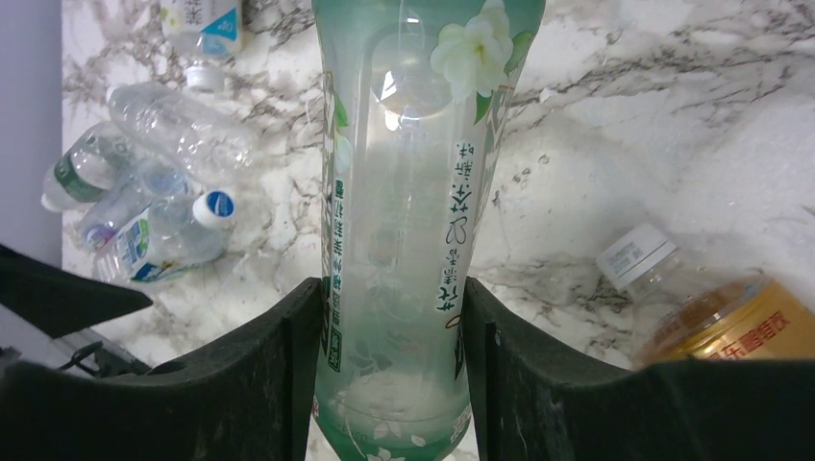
Q1. Would a camera move just long enough to touch the bottle at [171, 239] be too short to touch the white cap at [643, 247]?
(1) yes
(2) no
A1. (2)

Q2. Using a heat-style depth colormap where near is light and far is dark, would the white cap at [643, 247] or the bottle at [171, 239] be the lighter patch? Select the white cap at [643, 247] or the bottle at [171, 239].
(1) the bottle
(2) the white cap
A2. (2)

Q3. Should I tell a person facing the camera to turn to their left from the white cap at [643, 247] to find the bottle at [171, 239]?
(1) no
(2) yes
A3. (1)

Q4. Which direction, left or right, would you tug the white cap at [643, 247] to get it nearer the middle of the image?
(1) left
(2) right
A4. (1)

